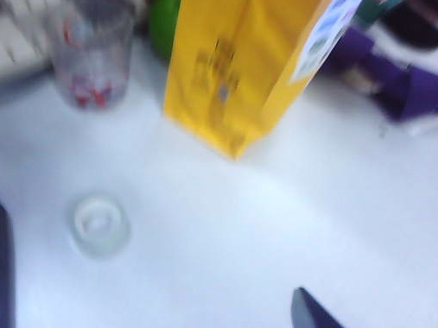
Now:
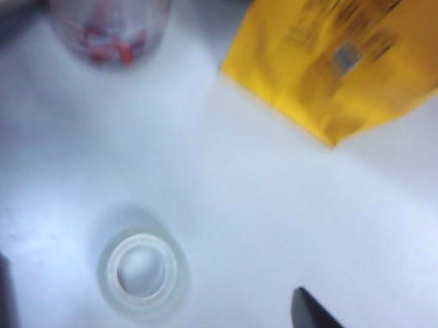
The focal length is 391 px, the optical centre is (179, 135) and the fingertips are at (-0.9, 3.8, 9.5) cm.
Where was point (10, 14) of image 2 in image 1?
[29, 77]
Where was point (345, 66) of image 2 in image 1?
[224, 97]
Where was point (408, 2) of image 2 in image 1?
[239, 53]
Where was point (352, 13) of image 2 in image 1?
[218, 63]
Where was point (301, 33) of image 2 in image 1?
[198, 79]
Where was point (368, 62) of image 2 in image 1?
[233, 92]
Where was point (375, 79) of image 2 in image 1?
[238, 102]
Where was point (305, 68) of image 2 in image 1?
[208, 103]
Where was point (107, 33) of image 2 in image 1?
[86, 83]
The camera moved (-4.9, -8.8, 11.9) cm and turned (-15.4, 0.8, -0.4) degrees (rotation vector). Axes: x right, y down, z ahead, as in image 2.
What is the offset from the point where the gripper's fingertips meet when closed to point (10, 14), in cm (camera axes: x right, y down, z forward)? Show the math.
Match in image 1: (29, 77)
Lens distortion: small
With the camera's turn undone = (29, 77) rotated by (15.4, -0.8, 0.4) degrees = (11, -40)
Parallax in y = -40 - 14 = -54 px
Pixels from centre = -40 - 135 = -175 px
Depth = (focal length * move down - pixels from centre * move ahead) / parallax = (391 * (-8.8) - (-175) * 11.9) / (-54) = (-3440.8 - (-2082.5)) / (-54) = -1358.3 / (-54) = 25.2 cm
Right of the camera = (x - centre x) * depth / focal length = (10 - 179) * 25.2 / 391 = -10.9 cm
Down from the camera = (y - centre y) * depth / focal length = (14 - 135) * 25.2 / 391 = -7.8 cm
From the fingertips = (right, down, depth) - fingertips = (-10.9, -7.8, 25.2) - (-0.9, 3.8, 9.5) = (-10.0, -11.6, 15.7) cm
If I closed now, would that point be between the fingertips? no
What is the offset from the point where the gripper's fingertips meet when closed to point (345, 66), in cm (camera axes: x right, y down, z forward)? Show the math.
Match in image 1: (224, 97)
Lens distortion: small
With the camera's turn undone = (224, 97) rotated by (15.4, -0.8, 0.4) degrees = (222, -14)
Parallax in x = 222 - 345 = -123 px
Pixels from centre = 222 - 179 = 43 px
Depth = (focal length * move right - pixels from centre * move ahead) / parallax = (391 * (-4.9) - 43 * 11.9) / (-123) = (-1915.9 - 511.7) / (-123) = -2427.6 / (-123) = 19.7 cm
Right of the camera = (x - centre x) * depth / focal length = (345 - 179) * 19.7 / 391 = 8.4 cm
Down from the camera = (y - centre y) * depth / focal length = (66 - 135) * 19.7 / 391 = -3.5 cm
From the fingertips = (right, down, depth) - fingertips = (8.4, -3.5, 19.7) - (-0.9, 3.8, 9.5) = (9.3, -7.3, 10.2) cm
If I closed now, would that point be between the fingertips? no
